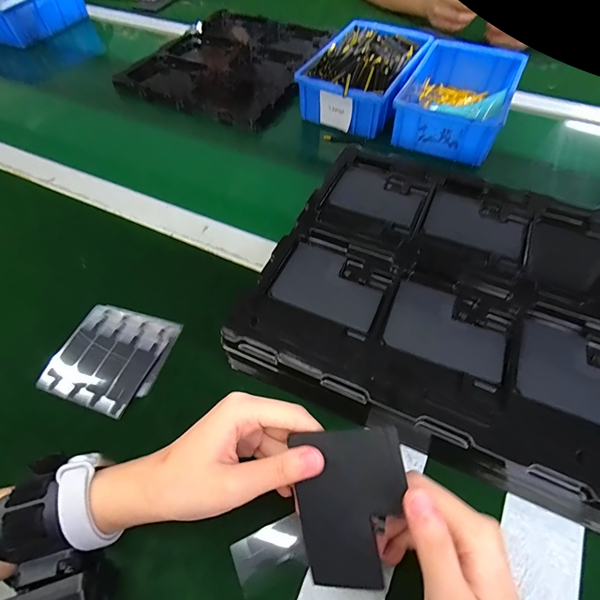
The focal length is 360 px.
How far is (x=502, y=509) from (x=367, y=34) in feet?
2.179

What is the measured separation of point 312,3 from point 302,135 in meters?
0.528

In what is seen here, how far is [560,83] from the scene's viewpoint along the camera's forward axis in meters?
0.634

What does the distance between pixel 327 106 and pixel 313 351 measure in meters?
0.398

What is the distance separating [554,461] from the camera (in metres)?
0.231

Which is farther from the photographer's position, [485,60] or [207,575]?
[485,60]

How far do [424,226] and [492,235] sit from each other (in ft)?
0.217

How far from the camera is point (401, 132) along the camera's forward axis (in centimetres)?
48.7

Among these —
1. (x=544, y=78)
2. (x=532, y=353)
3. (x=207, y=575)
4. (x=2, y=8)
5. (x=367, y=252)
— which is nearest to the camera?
(x=207, y=575)

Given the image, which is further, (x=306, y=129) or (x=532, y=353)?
(x=306, y=129)

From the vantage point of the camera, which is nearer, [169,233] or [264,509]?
[264,509]

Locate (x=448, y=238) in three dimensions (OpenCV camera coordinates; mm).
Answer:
(145, -60, 352)

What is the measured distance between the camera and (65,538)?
0.216 metres

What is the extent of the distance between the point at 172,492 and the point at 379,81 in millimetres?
532

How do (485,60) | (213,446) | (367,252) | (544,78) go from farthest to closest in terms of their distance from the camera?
(544,78) → (485,60) → (367,252) → (213,446)

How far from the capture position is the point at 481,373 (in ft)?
0.883

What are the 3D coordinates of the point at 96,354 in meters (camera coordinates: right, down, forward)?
(-0.186, 0.050, 0.329)

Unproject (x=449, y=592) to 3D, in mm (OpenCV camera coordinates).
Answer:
(70, 136, 168)

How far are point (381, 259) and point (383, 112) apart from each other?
0.915 feet

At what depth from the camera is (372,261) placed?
0.331 meters

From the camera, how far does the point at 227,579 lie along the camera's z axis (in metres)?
0.238

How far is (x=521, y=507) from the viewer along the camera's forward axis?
259 mm

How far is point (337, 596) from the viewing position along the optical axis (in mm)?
233
